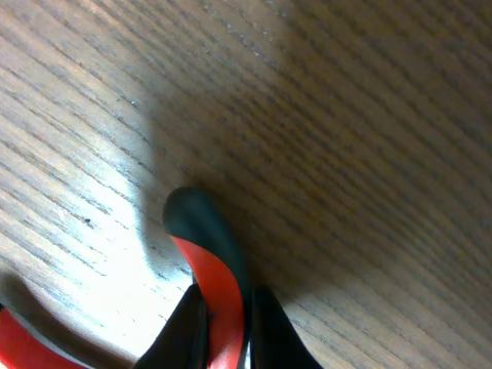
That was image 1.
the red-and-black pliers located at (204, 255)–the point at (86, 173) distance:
38 millimeters
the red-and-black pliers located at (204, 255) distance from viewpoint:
81 millimeters
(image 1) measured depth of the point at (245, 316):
84 millimeters
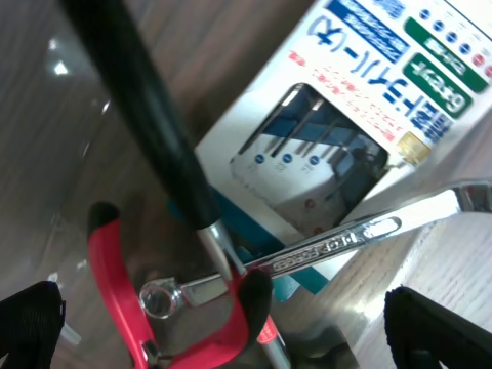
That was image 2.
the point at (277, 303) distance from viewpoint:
165 millimeters
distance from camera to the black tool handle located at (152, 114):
97 millimeters
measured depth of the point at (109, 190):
164 millimeters
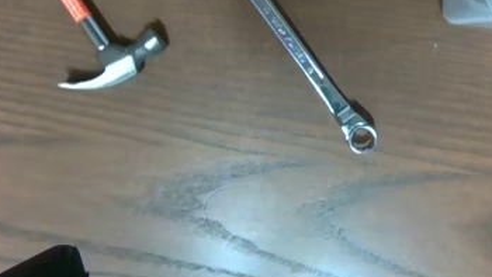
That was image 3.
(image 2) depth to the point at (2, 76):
163 millimeters
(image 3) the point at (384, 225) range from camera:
290 millimeters
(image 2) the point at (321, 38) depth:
127 millimeters
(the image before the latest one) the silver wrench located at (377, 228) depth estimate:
122 millimeters
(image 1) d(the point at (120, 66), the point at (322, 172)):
55 millimeters
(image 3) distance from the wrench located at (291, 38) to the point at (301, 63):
17 millimeters
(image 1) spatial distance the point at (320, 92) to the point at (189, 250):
49 millimeters
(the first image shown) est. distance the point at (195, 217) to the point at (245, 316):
29 millimeters
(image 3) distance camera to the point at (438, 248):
289 millimeters
